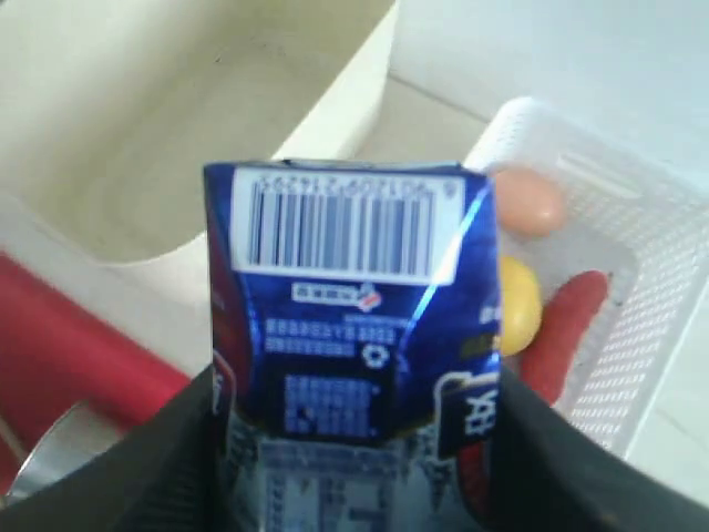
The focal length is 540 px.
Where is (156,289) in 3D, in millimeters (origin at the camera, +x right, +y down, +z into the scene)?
(-102, 24, 286)

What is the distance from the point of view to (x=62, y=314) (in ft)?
1.24

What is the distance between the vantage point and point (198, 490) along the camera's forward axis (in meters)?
0.09

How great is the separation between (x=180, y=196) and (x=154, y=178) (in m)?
0.03

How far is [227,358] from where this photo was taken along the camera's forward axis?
3.29 inches

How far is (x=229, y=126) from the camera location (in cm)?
42.4

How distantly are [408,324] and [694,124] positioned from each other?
1.056 feet

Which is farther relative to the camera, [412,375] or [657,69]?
[657,69]

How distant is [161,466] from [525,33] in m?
0.33

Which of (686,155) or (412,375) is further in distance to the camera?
(686,155)

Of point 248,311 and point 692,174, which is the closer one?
point 248,311

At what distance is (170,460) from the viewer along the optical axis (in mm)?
77

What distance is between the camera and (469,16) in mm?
347

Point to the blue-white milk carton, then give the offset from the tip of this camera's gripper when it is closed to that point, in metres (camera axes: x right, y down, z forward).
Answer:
[348, 320], offset (0.000, -0.021, -0.041)

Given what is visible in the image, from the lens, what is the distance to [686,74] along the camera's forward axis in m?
0.30

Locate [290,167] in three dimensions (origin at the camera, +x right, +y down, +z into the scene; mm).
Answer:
(-9, -11, 80)

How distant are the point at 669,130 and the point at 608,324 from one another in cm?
12.9

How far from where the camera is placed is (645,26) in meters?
0.28
